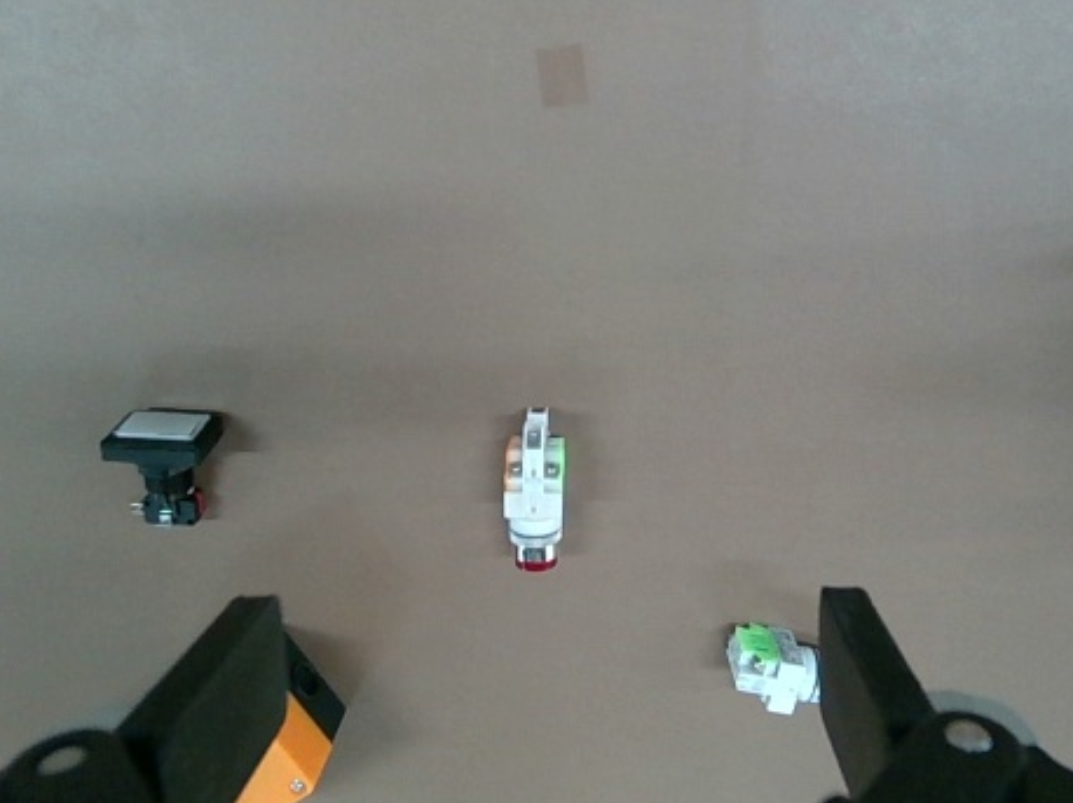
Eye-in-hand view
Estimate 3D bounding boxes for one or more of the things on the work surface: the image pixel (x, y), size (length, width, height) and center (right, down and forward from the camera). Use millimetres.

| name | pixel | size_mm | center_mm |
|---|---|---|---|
| black electronic device | [165, 445] | [63, 48, 34] | [-194, 36, 507] |

